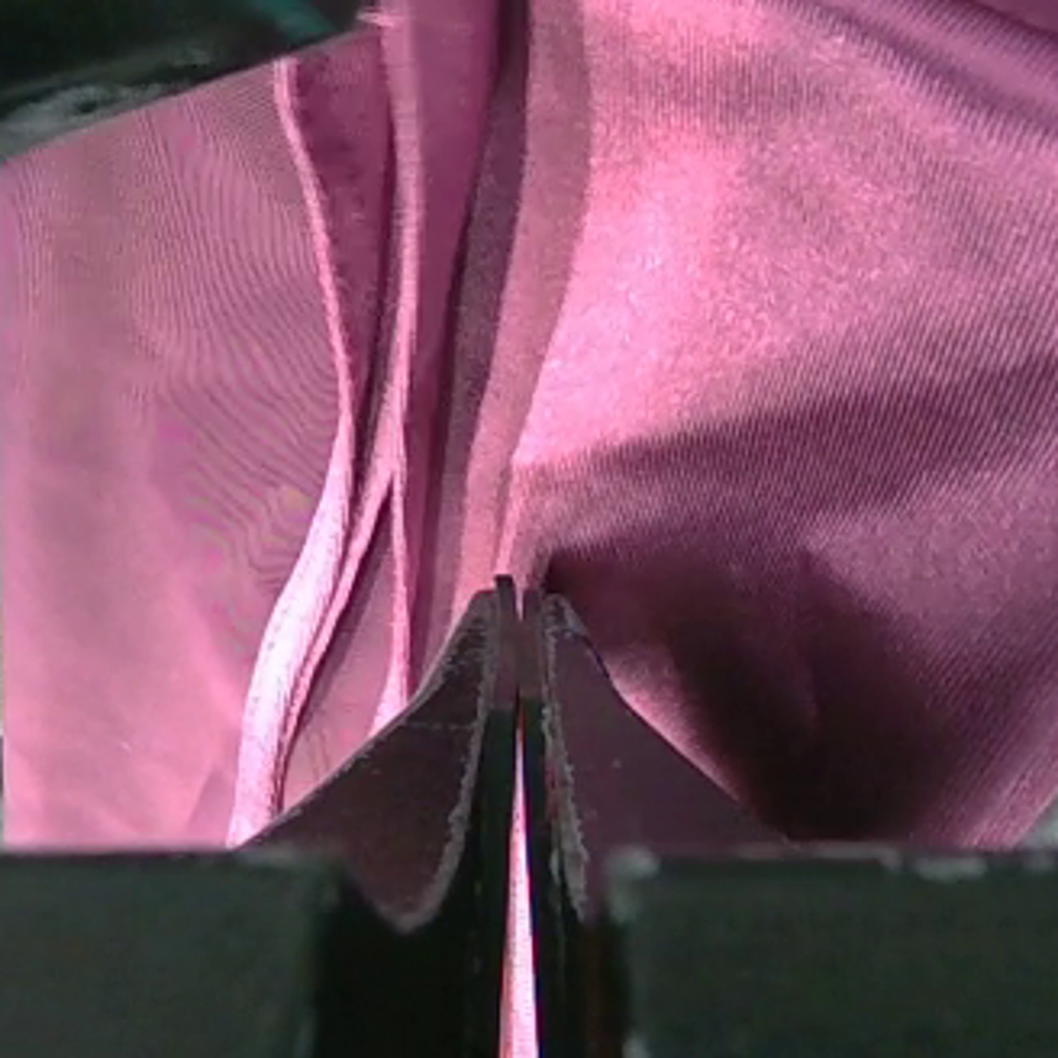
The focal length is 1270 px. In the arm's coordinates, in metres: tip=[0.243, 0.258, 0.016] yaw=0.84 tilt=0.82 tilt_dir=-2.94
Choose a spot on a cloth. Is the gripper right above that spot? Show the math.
Cloth: at (772, 253)
Going straight down, the gripper lands at: (537, 615)
Error right in the image ≈ 0.030 m
Error up in the image ≈ 0.050 m
Image right, in the arm's axes = (cos(yaw), sin(yaw)) = (cos(0.84), sin(0.84)) = (0.667, 0.745)
Image up, in the arm's axes = (-sin(yaw), cos(yaw)) = (-0.745, 0.667)
Move = error right × image right + error up × image up = 0.030 × (0.667, 0.745) + 0.050 × (-0.745, 0.667) = (-0.017, 0.056) m
Goal = tip + move = (0.243, 0.258) + (-0.017, 0.056) = (0.226, 0.314) m
Length of the move = √((-0.017)² + 0.056²) = 0.059 m
Lined up (within 0.02 m)? 0.059 ≥ 0.02, so no
